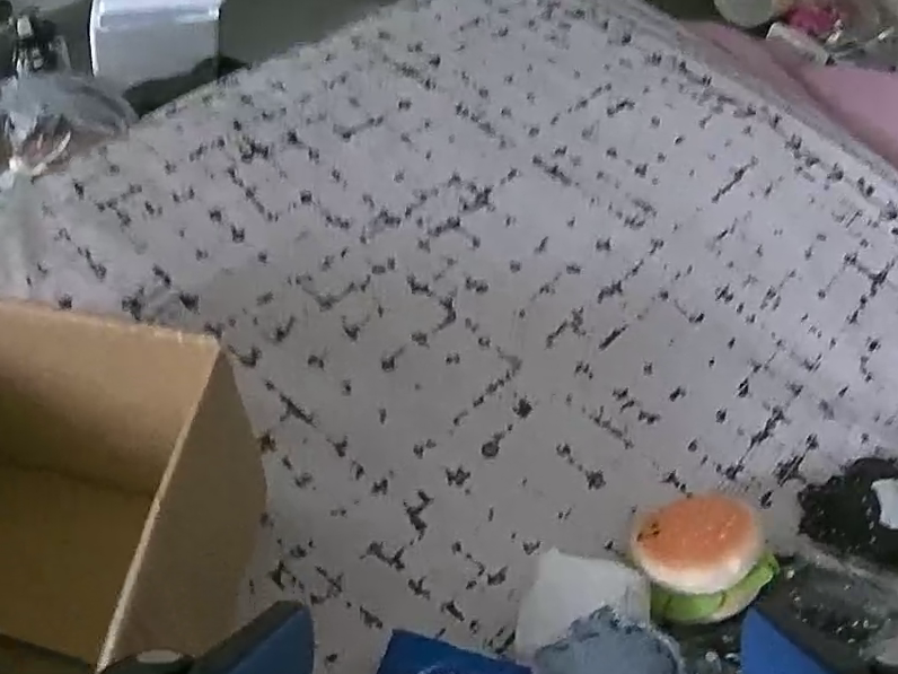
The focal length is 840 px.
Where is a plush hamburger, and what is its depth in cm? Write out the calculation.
Position in the image: (705, 560)
Edge pixels: (650, 580), (762, 535)
Span in pixels = sqrt((762 - 650)^2 + (580 - 535)^2) = 121 px
Real span: about 4.1 cm
Depth = focal length * real span / span in pixels = 840 * 4.1 / 121 = 28.5 cm
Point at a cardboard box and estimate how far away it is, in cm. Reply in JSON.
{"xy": [34, 489], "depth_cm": 27.4}
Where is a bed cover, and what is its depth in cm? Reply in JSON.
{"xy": [524, 270], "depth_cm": 39.1}
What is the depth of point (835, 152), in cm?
48.4
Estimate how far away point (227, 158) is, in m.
0.389
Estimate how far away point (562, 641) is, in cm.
25.0
